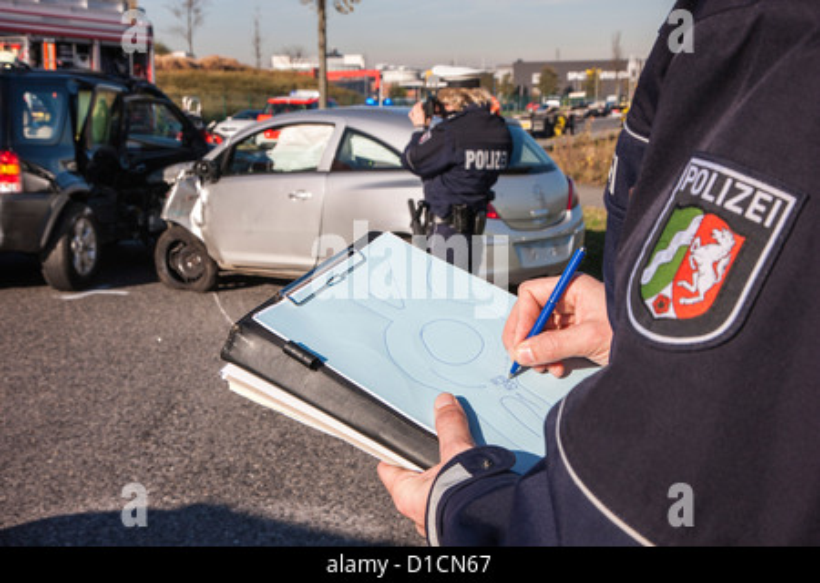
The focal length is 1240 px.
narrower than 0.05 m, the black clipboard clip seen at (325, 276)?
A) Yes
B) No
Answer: A
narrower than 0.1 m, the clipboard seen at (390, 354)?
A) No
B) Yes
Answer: A
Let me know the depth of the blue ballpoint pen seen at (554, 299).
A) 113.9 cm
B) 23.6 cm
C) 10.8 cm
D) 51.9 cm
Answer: A
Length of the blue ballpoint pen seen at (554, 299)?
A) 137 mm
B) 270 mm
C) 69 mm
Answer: A
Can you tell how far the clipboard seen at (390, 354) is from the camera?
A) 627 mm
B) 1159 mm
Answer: B
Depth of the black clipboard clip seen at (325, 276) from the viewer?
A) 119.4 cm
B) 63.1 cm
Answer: A
